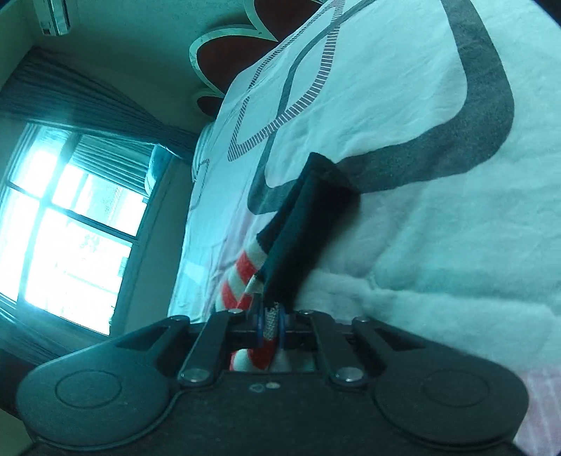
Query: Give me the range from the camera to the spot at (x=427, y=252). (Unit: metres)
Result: 0.08 meters
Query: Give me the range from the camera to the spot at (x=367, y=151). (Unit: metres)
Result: 0.13 meters
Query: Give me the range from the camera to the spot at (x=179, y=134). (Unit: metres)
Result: 1.82 meters
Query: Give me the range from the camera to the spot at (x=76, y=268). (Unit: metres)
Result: 1.64 meters
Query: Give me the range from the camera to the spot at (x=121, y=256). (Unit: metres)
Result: 1.83 meters
